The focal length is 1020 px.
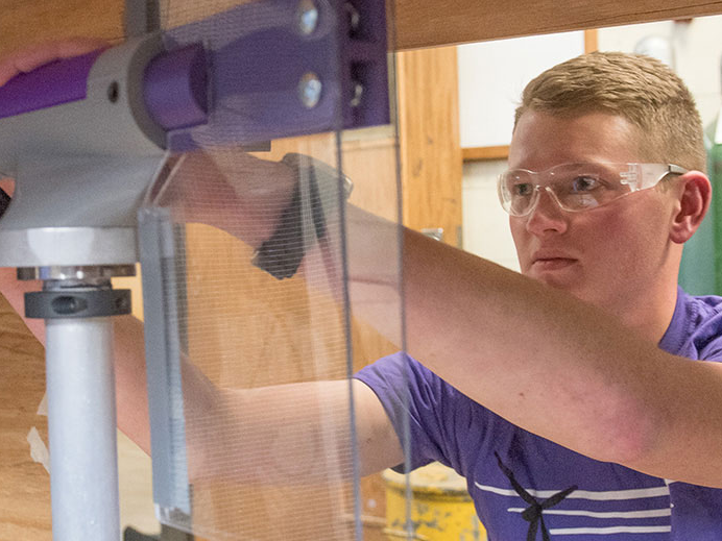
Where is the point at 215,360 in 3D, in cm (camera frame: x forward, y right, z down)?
(48, -7, 4)

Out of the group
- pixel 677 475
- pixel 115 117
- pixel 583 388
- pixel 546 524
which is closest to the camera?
pixel 115 117

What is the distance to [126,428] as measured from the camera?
79cm

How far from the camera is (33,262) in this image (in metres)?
0.48

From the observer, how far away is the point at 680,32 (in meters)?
3.12

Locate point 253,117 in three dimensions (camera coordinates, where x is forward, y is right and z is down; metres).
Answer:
(0.45, -0.05, -0.07)

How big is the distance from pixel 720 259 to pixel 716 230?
0.07 m

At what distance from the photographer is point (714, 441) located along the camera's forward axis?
0.78m

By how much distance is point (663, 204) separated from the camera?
3.93ft

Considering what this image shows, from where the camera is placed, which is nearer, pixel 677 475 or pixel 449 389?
pixel 677 475

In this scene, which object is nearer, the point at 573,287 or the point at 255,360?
the point at 255,360

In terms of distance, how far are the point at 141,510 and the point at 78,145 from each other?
216 mm

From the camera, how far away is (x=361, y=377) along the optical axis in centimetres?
48

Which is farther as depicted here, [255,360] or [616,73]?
[616,73]

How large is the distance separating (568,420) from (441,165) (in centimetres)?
249

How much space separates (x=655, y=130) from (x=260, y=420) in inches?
33.8

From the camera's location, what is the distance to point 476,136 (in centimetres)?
338

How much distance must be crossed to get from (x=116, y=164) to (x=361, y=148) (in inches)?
4.9

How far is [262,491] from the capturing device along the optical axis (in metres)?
0.47

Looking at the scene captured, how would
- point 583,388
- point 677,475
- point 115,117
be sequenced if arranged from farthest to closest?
point 677,475
point 583,388
point 115,117

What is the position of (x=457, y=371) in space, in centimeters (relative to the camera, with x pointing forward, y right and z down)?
(64, 6, 6)

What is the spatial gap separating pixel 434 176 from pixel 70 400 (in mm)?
2654

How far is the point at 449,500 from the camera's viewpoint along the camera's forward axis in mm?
2277
